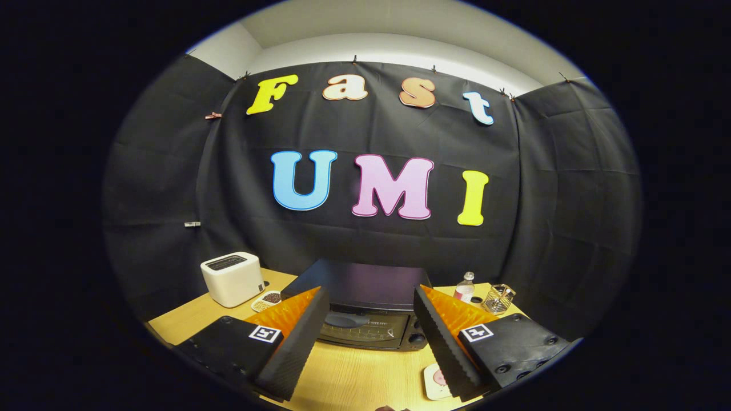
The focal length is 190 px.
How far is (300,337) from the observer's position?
7.1cm

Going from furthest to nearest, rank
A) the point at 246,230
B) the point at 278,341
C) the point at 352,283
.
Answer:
the point at 246,230 → the point at 352,283 → the point at 278,341

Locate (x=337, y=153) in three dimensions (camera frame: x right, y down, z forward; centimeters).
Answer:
(-15.5, -31.4, 80.7)

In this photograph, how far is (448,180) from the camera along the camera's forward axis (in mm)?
831

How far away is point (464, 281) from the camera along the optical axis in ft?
1.529

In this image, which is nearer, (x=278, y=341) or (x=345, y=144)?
(x=278, y=341)

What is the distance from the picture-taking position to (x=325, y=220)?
2.673 ft

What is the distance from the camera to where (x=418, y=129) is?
2.682ft

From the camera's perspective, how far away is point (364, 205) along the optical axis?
0.820 m

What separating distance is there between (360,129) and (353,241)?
604mm

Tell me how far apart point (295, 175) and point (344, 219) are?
32.7cm

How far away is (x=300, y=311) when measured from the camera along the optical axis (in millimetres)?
96

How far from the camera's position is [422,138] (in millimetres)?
820

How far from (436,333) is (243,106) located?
135.4 centimetres

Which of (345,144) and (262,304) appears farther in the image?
(345,144)

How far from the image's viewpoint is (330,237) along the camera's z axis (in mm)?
818

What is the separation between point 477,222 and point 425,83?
95.5 cm

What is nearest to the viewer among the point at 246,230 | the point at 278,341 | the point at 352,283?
the point at 278,341

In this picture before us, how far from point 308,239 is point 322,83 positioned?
3.190 feet

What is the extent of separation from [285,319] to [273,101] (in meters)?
1.175

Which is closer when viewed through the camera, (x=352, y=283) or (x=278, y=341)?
(x=278, y=341)

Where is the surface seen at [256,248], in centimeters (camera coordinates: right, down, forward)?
(-57.4, 20.0, 79.4)

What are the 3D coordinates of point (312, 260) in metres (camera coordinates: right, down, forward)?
(-0.275, 0.255, 0.818)
